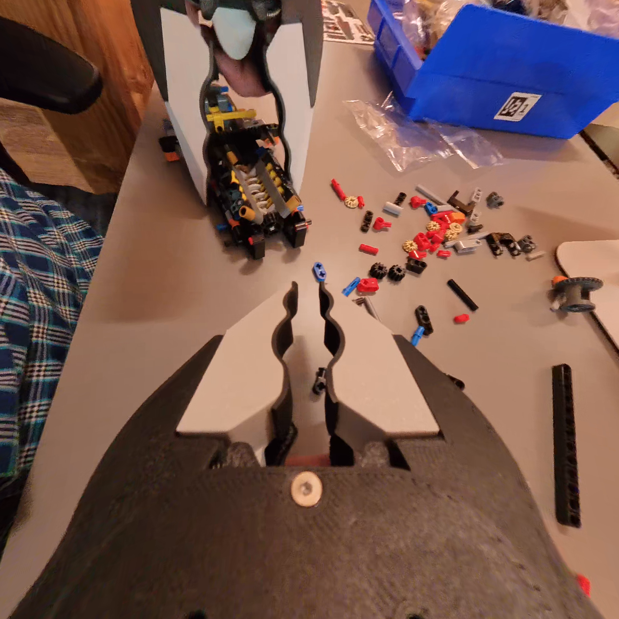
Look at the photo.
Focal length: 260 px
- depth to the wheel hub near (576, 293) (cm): 21
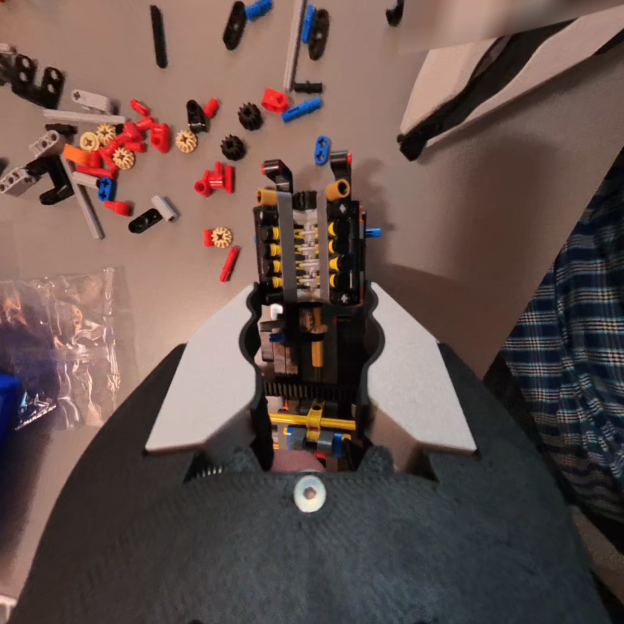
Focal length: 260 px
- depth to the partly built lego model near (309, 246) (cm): 14
